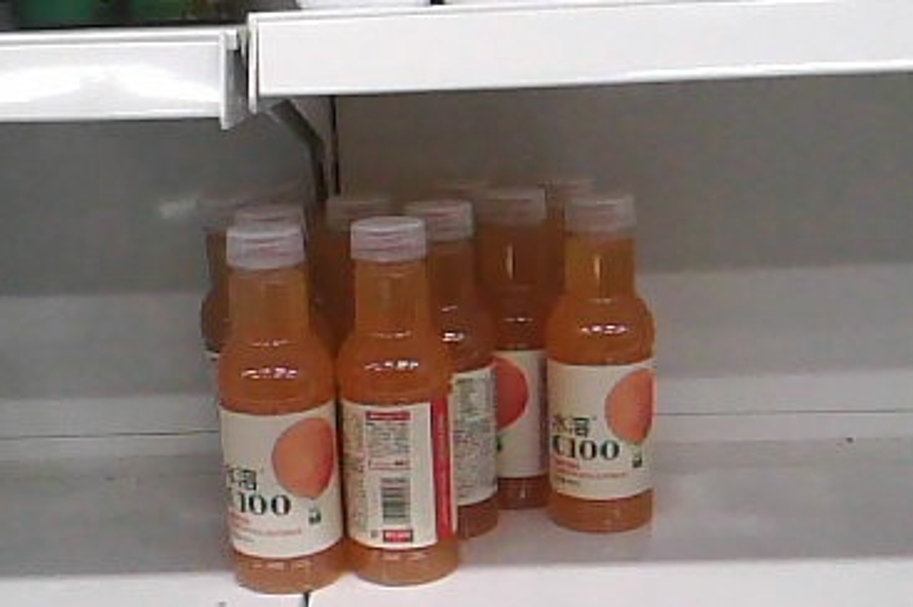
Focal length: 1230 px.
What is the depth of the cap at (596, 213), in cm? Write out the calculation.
Actual size ~ 3.9 cm
Endpoints: (565, 213), (635, 213)
Size in the image = 635 - 565 = 70 px
Depth = focal length * actual size / size in the image = 1230 * 3.9 / 70 = 68.5 cm
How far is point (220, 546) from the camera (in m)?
0.739
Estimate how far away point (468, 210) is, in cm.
69.5
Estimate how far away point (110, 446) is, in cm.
89.3
